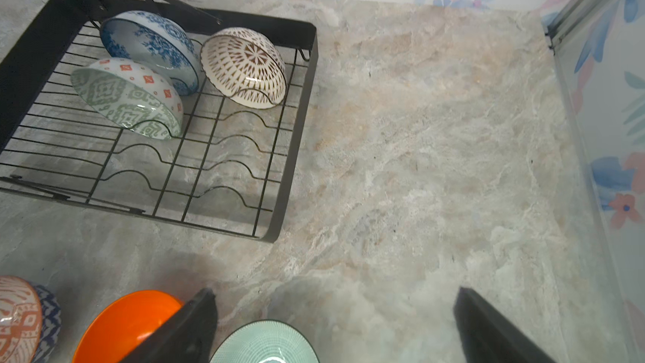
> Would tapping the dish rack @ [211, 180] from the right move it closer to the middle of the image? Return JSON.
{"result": "no"}
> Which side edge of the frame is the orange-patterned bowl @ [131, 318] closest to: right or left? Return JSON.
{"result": "left"}
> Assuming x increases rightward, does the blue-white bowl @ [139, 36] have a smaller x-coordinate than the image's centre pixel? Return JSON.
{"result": "yes"}
